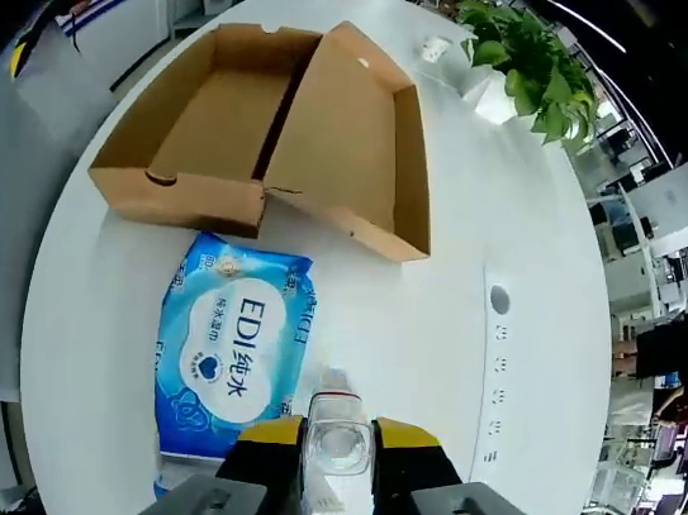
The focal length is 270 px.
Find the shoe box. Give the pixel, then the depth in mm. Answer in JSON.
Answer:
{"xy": [266, 132], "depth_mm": 289}

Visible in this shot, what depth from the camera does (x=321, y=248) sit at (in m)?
0.261

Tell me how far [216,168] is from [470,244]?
32.2 centimetres

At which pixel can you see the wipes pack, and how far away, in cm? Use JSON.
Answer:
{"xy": [235, 347], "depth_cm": 17.5}

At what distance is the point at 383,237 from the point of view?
211 mm

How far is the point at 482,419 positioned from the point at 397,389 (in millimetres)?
137

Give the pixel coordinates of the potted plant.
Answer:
[532,68]

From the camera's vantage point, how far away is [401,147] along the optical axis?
1.044 ft

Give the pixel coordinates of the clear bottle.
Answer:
(337, 435)

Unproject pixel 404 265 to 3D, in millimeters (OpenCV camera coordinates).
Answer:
(66, 8, 285)

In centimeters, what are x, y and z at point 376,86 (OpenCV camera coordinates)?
(4.8, -25.3, 33.3)

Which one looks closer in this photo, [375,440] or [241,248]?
[375,440]

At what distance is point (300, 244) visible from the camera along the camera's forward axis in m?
0.256

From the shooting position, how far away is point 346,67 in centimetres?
28.1

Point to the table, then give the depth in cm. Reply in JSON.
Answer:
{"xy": [456, 296], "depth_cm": 29.4}

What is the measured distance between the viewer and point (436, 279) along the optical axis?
292 mm

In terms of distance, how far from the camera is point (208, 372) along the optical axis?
16.2 centimetres

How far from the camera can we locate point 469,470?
0.224 metres

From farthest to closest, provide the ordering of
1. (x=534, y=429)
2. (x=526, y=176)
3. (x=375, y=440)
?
(x=526, y=176) > (x=534, y=429) > (x=375, y=440)

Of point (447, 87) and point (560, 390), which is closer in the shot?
point (560, 390)

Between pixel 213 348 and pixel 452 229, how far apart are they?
0.302 meters

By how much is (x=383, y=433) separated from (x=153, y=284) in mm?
226
